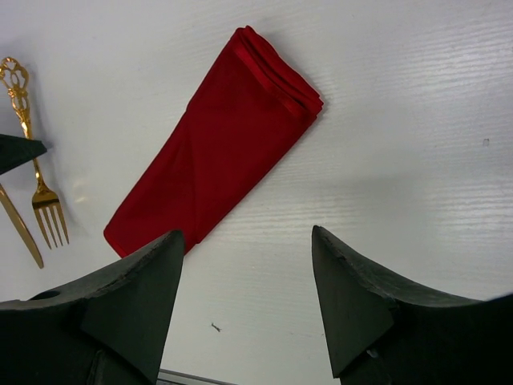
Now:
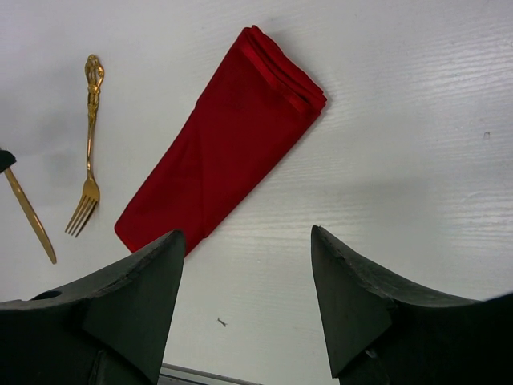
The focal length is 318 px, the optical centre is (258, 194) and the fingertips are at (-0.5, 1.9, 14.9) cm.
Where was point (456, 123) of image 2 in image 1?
[455, 129]
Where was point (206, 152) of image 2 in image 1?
[198, 157]
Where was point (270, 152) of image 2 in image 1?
[265, 157]
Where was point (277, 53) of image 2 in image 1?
[272, 54]
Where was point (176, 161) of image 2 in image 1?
[167, 166]
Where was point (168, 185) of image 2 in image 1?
[159, 190]
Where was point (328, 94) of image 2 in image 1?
[324, 97]
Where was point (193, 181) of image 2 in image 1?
[185, 186]
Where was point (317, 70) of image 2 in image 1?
[313, 73]
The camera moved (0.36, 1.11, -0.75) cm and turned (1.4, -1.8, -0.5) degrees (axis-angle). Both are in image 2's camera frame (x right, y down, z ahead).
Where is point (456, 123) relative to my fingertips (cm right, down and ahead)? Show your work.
Same point in image 1: (455, 129)
Lens distortion: small
Corrected for the turn = (455, 129) rotated by (-1.4, 1.8, 0.5) degrees = (469, 138)
Parallax in y = 138 - 123 = 15 px
Pixels from centre = 138 - 194 = -56 px
Depth = (focal length * move down - pixels from centre * move ahead) / parallax = (318 * 1.11 - (-56) * (-0.75)) / 15 = (352.98 - 42) / 15 = 310.98 / 15 = 20.7 cm
Right of the camera ~ 13.1 cm
Down from the camera ~ -4.7 cm
From the fingertips = (right, down, depth) - fingertips = (13.1, -4.7, 20.7) - (-0.5, 1.9, 14.9) = (13.6, -6.6, 5.8) cm
Between the fingers? no
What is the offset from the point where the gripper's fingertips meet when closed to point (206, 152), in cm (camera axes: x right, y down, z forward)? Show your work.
Same point in image 1: (198, 157)
Lens distortion: small, but the point shifts too little to triangulate reliably
Depth by eye ~ 27.7 cm
Right of the camera = (x - centre x) * depth / focal length = (206 - 258) * 27.7 / 318 = -4.5 cm
Down from the camera = (y - centre y) * depth / focal length = (152 - 194) * 27.7 / 318 = -3.7 cm
From the fingertips = (right, down, depth) - fingertips = (-4.5, -3.7, 27.7) - (-0.5, 1.9, 14.9) = (-4.0, -5.6, 12.8) cm
Between the fingers? no
